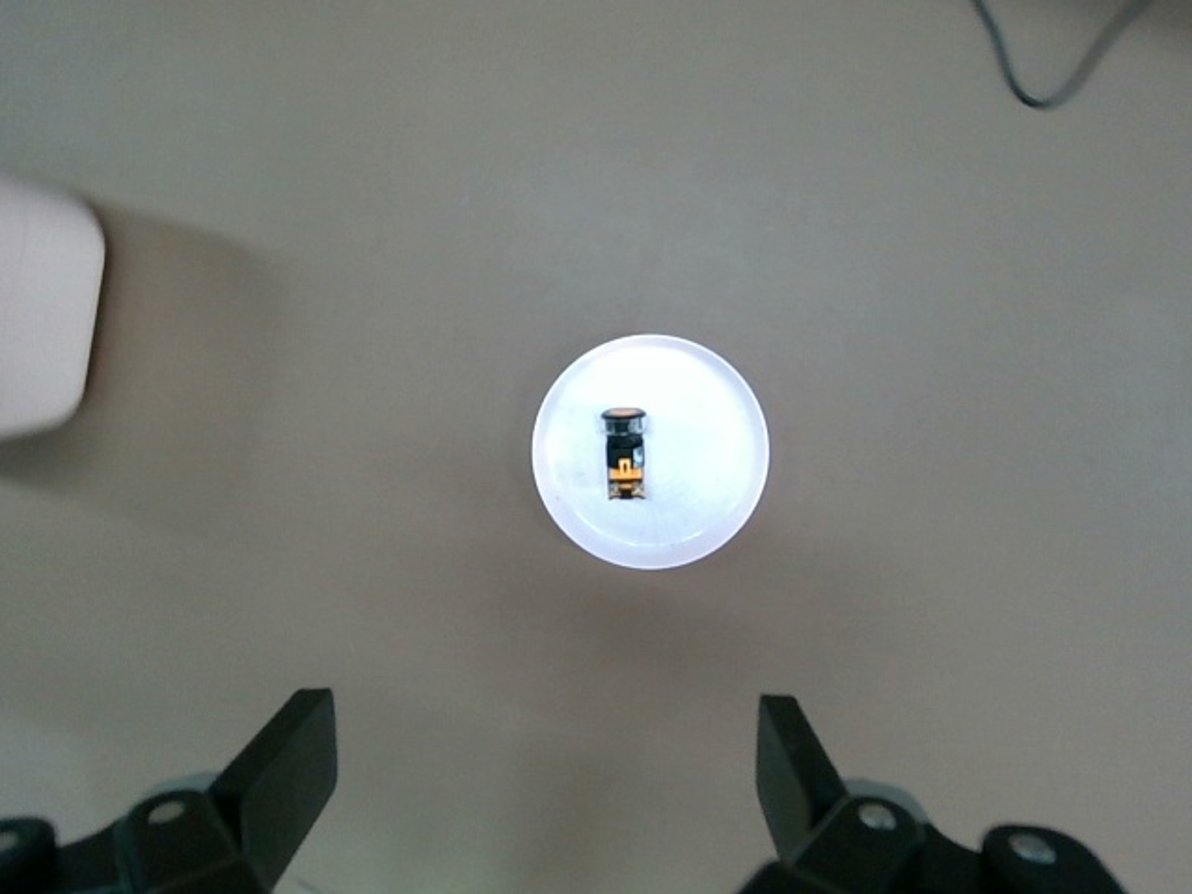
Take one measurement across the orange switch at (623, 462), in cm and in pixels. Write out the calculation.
Real size ≈ 6.9 cm
Edge pixels: (623, 408), (623, 498)
Apparent size = 498 - 408 = 90 px
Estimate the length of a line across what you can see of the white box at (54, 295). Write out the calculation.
Real size ≈ 19.0 cm
Edge pixels: (54, 189), (54, 427)
Apparent size = 427 - 189 = 238 px
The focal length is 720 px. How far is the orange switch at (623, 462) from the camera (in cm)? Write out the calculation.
Depth = focal length × real size / apparent size = 720 × 6.9 / 90 = 55.2 cm
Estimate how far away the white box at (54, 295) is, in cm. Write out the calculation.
Depth = focal length × real size / apparent size = 720 × 19.0 / 238 = 57.5 cm
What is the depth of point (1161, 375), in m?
0.542
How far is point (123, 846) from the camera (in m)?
0.099
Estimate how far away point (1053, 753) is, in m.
0.585
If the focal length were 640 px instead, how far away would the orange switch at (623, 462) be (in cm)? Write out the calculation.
Depth = focal length × real size / apparent size = 640 × 6.9 / 90 = 49.1 cm
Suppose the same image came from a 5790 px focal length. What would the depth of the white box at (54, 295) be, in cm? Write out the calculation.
Depth = focal length × real size / apparent size = 5790 × 19.0 / 238 = 462.2 cm
